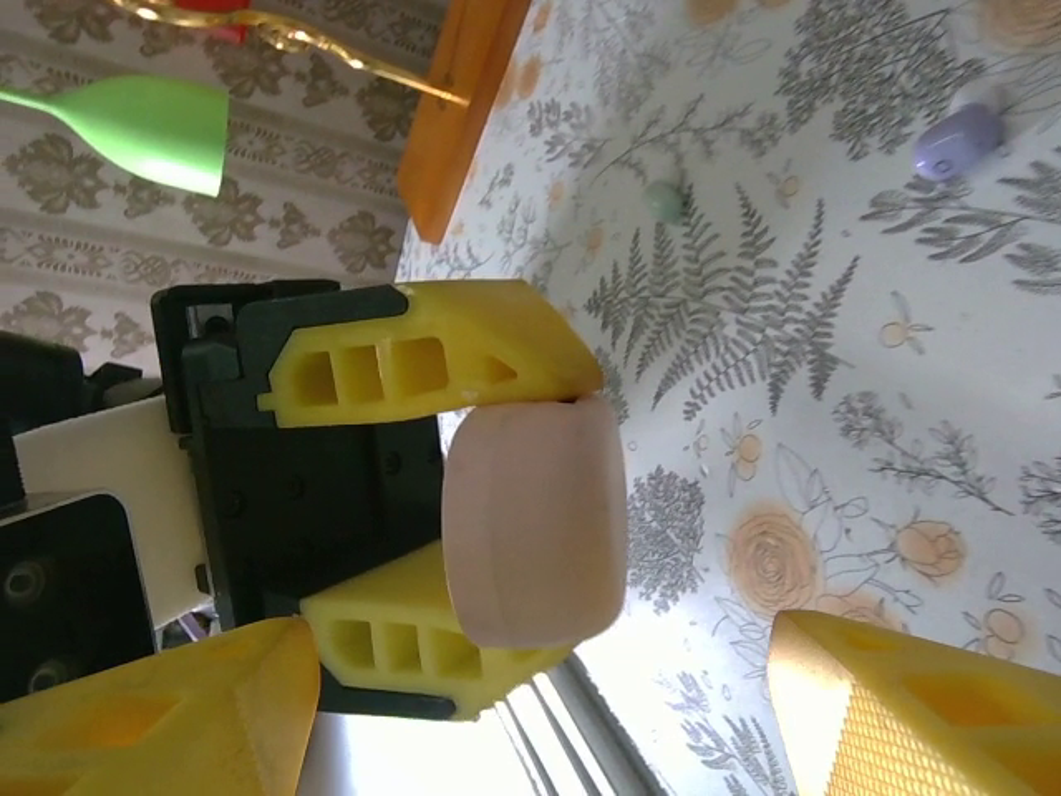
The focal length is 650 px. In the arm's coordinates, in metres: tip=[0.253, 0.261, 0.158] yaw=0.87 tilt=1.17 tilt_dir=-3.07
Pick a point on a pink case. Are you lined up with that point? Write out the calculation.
Pink case: pixel (531, 524)
Where the gripper would land if lowered vertically: (1021, 607)
Gap right in the image ≈ -0.005 m
Gap up in the image ≈ 0.018 m
Image right, in the arm's axes = (cos(yaw), sin(yaw)) = (cos(0.87), sin(0.87)) = (0.645, 0.764)
Image up, in the arm's axes = (-sin(yaw), cos(yaw)) = (-0.764, 0.645)
Move = gap right × image right + gap up × image up = -0.005 × (0.645, 0.764) + 0.018 × (-0.764, 0.645) = (-0.017, 0.008) m
Target = tip + move = (0.253, 0.261) + (-0.017, 0.008) = (0.236, 0.269) m
Length of the move = √((-0.017)² + 0.008²) = 0.019 m
Lined up (within 0.02 m)? 0.019 < 0.02, so yes
